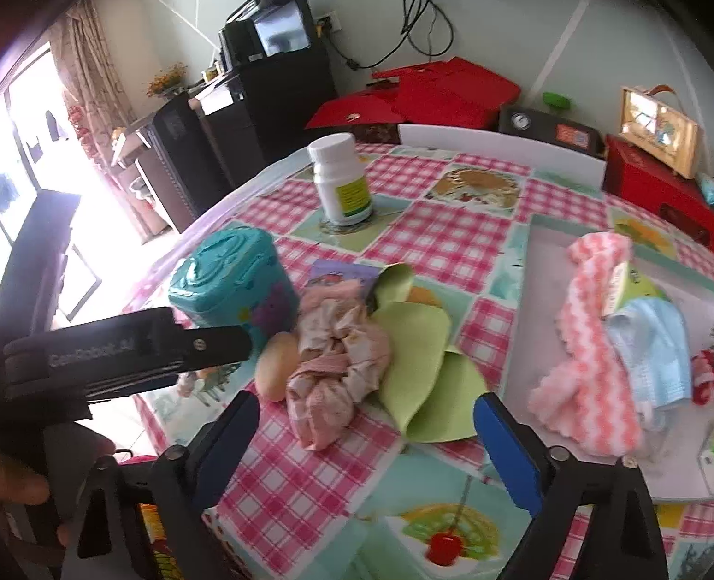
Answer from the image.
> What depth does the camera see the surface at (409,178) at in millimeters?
approx. 386 mm
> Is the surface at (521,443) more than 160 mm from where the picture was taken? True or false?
false
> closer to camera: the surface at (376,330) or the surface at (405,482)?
the surface at (405,482)
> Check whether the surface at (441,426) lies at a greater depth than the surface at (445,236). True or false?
false
